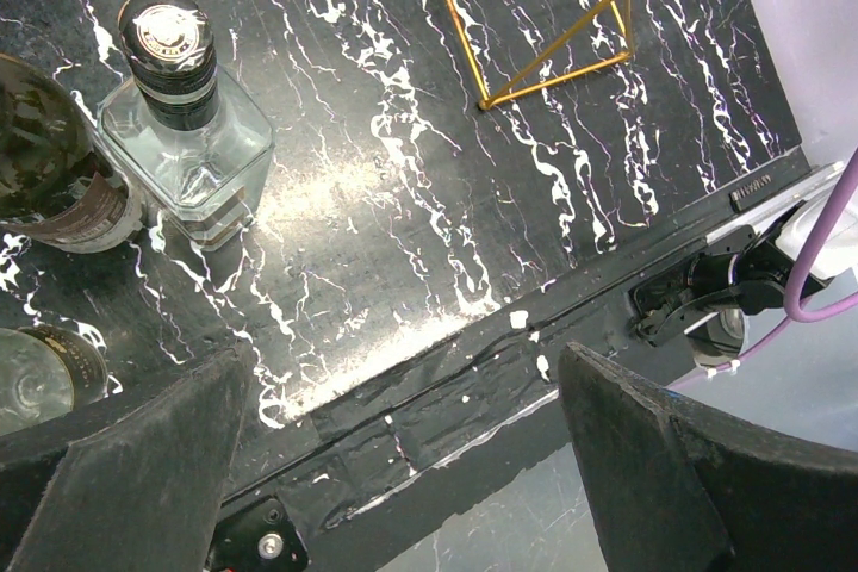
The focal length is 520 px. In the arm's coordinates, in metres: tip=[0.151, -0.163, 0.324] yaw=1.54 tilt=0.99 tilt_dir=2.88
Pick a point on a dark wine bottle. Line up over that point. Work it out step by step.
Dark wine bottle: at (11, 163)
Where the gripper would land: (286, 337)
Gap right in the image ≈ -0.138 m
Gap up in the image ≈ 0.076 m
Image right, in the arm's axes = (cos(yaw), sin(yaw)) = (cos(1.54), sin(1.54)) = (0.031, 1.000)
Image up, in the arm's axes = (-sin(yaw), cos(yaw)) = (-1.000, 0.031)
Move = gap right * image right + gap up * image up = -0.138 * (0.031, 1.000) + 0.076 * (-1.000, 0.031) = (-0.080, -0.136) m
Goal = tip + move = (0.151, -0.163) + (-0.080, -0.136) = (0.071, -0.299) m
Length of the move = sqrt((-0.080)^2 + (-0.136)^2) = 0.158 m
Lined up before the move (within 0.02 m)? 0.158 >= 0.02, so no
